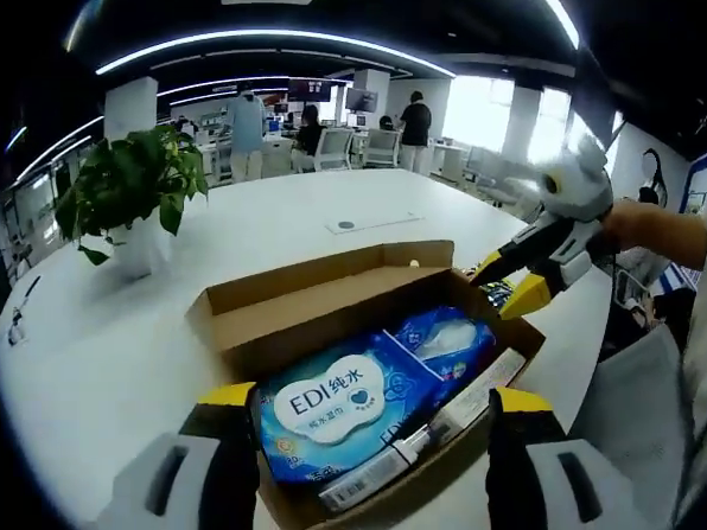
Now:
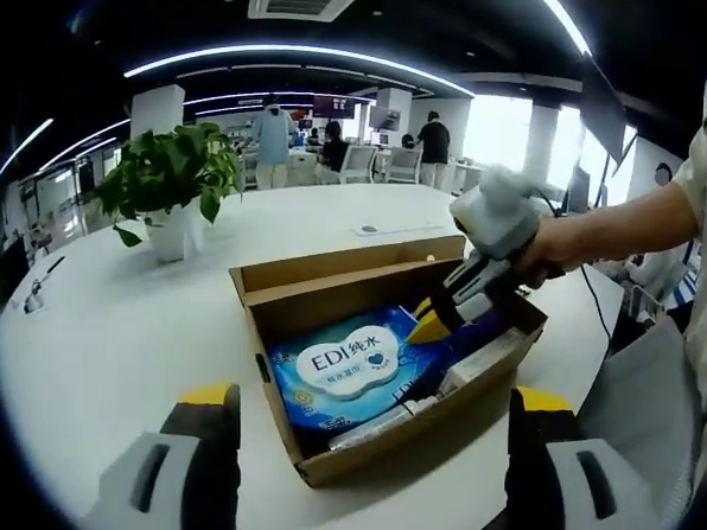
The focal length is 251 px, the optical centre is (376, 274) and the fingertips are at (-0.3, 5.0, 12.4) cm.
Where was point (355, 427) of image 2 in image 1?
[343, 474]
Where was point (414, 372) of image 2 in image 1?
[403, 411]
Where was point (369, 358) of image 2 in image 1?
[352, 397]
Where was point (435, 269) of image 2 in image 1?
[419, 286]
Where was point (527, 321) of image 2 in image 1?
[523, 342]
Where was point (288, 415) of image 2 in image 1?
[272, 470]
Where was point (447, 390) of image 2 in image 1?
[439, 429]
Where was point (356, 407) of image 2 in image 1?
[343, 453]
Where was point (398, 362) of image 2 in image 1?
[384, 398]
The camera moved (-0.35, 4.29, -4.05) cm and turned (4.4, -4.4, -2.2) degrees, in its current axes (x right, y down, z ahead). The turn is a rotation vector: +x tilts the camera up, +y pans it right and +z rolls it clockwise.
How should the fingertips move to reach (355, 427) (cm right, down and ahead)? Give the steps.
In image 1: (343, 474)
Lens distortion: too large to triangulate
Depth ≈ 18.4 cm
Right of the camera ≈ -1.8 cm
Down from the camera ≈ 13.0 cm
Offset = (right, down, depth) - fingertips = (-1.8, 13.0, 18.4) - (-0.3, 5.0, 12.4) = (-1.5, 8.0, 6.0) cm
If I closed now, would that point be between the fingertips? no
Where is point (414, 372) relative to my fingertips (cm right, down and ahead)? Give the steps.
In image 1: (403, 411)
Lens distortion: too large to triangulate
Depth ≈ 22.7 cm
Right of the camera ≈ 3.7 cm
Down from the camera ≈ 9.5 cm
Offset = (right, down, depth) - fingertips = (3.7, 9.5, 22.7) - (-0.3, 5.0, 12.4) = (4.0, 4.5, 10.3) cm
If I closed now, would that point be between the fingertips? no
